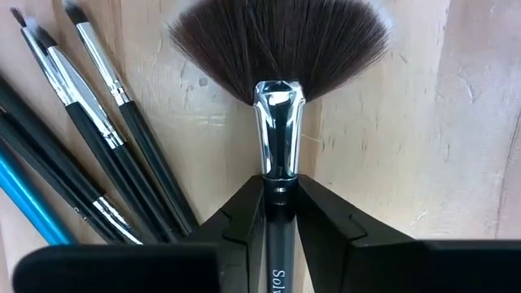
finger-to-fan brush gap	0.06m
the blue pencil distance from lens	0.10m
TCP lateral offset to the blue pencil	Left by 0.10m
